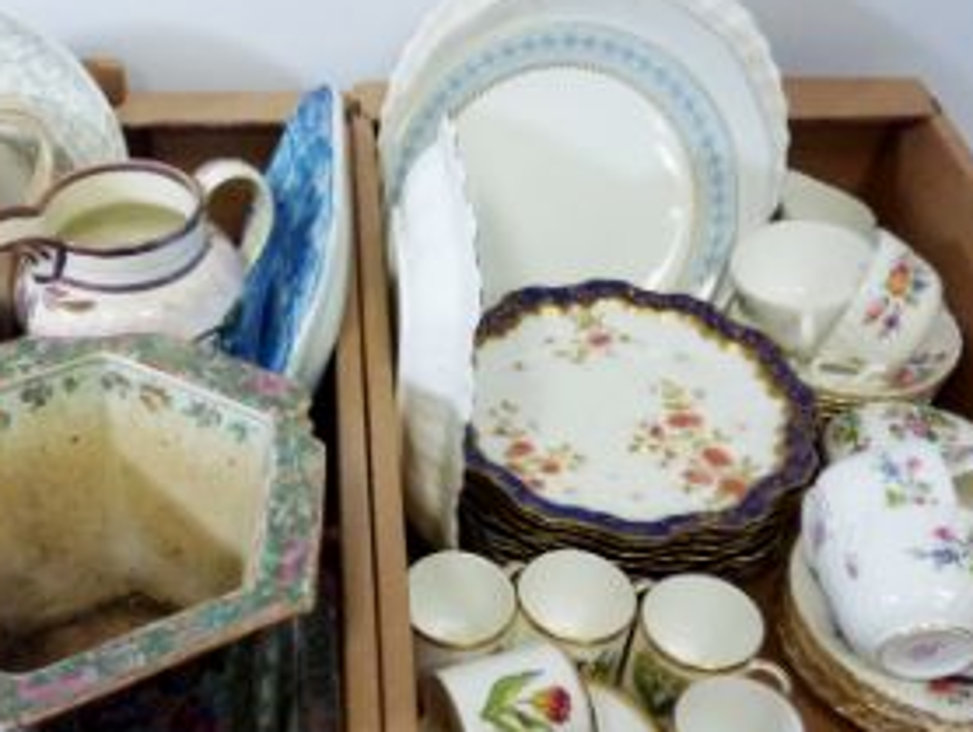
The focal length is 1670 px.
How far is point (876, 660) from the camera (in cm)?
94.7
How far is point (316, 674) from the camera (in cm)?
95.5
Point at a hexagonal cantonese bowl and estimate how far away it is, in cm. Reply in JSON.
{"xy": [57, 520], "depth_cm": 92.8}
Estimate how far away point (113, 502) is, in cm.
92.7
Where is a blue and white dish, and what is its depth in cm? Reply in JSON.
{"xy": [589, 127], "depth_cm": 114.8}
